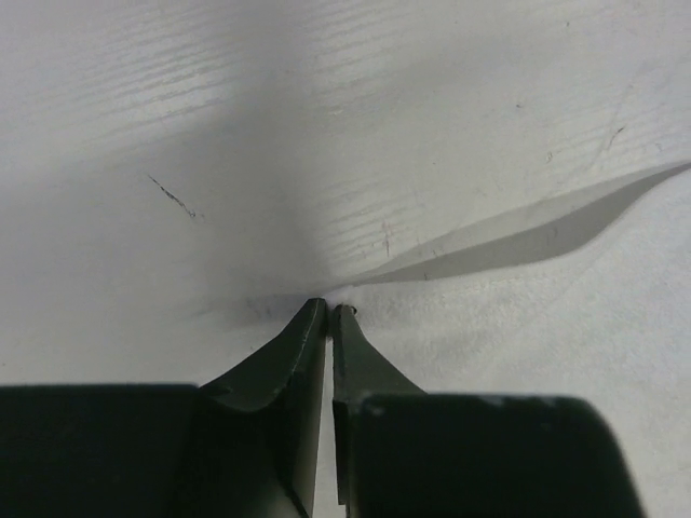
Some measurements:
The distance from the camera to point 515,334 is 174 millimetres.
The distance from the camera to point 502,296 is 165 millimetres.
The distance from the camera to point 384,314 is 160 millimetres.
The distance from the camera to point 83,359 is 149 millimetres.
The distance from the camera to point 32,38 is 108 millimetres.
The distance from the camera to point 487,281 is 161 millimetres.
